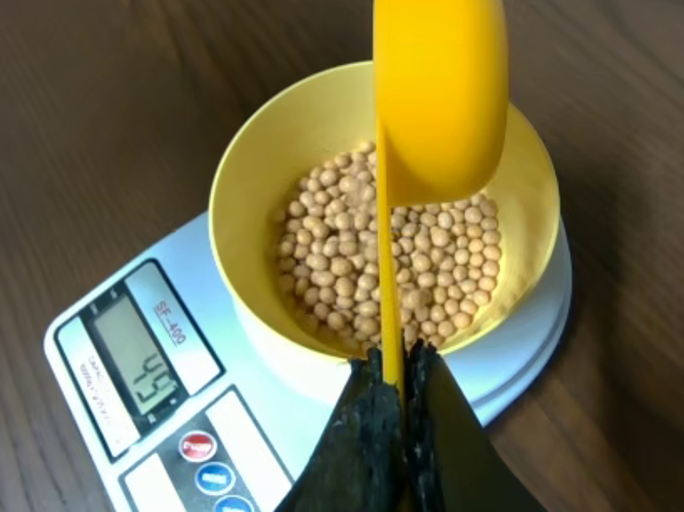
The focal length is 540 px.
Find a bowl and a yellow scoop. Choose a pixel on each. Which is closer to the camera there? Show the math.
Bowl: at (313, 122), depth ≈ 22.3 cm
Yellow scoop: at (440, 14), depth ≈ 11.7 cm
Compare the depths: 11.7 < 22.3
Answer: yellow scoop
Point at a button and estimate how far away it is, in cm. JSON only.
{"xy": [198, 445], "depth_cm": 20.9}
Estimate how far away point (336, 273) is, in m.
0.204
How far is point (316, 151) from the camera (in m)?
0.230
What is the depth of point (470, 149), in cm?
12.4
